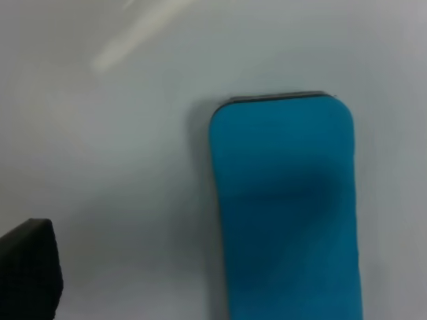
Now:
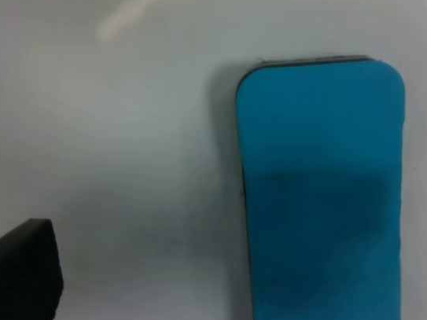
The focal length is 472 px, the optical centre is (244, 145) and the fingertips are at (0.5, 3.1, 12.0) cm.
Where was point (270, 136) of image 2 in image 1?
[239, 161]
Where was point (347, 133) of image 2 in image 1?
[305, 158]
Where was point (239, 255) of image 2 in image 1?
[215, 265]
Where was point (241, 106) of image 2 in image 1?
[214, 136]
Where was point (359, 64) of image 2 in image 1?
[315, 99]
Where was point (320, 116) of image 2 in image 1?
[282, 144]
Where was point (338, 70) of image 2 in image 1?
[296, 104]
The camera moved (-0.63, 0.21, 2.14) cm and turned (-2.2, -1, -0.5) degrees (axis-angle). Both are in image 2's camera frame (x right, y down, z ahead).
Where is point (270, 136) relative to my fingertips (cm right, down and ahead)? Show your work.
In image 1: (239, 161)
Lens distortion: small
With the camera's turn undone = (239, 161) rotated by (2.2, 1, 0.5) degrees = (247, 143)
Disparity in x = 247 - 270 = -23 px
Pixels from centre = 247 - 244 = 3 px
Depth = (focal length × move right - pixels from centre × move ahead) / disparity = (472 × (-0.63) - 3 × 2.14) / (-23) = (-297.36 - 6.42) / (-23) = -303.78 / (-23) = 13.2 cm
Right of the camera = (x - centre x) × depth / focal length = (270 - 244) × 13.2 / 472 = 0.7 cm
Down from the camera = (y - centre y) × depth / focal length = (136 - 145) × 13.2 / 472 = -0.3 cm
Offset = (right, down, depth) - fingertips = (0.7, -0.3, 13.2) - (0.5, 3.1, 12.0) = (0.2, -3.4, 1.2) cm
Would closing now pinch that exact spot? no
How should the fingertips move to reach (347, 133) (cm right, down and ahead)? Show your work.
In image 1: (305, 158)
Lens distortion: small
With the camera's turn undone = (305, 158) rotated by (2.2, 1, 0.5) degrees = (313, 140)
Disparity in x = 313 - 347 = -34 px
Pixels from centre = 313 - 244 = 69 px
Depth = (focal length × move right - pixels from centre × move ahead) / disparity = (472 × (-0.63) - 69 × 2.14) / (-34) = (-297.36 - 147.66) / (-34) = -445.02 / (-34) = 13.1 cm
Right of the camera = (x - centre x) × depth / focal length = (347 - 244) × 13.1 / 472 = 2.9 cm
Down from the camera = (y - centre y) × depth / focal length = (133 - 145) × 13.1 / 472 = -0.3 cm
Offset = (right, down, depth) - fingertips = (2.9, -0.3, 13.1) - (0.5, 3.1, 12.0) = (2.4, -3.4, 1.1) cm
Would closing now pinch that exact spot? no
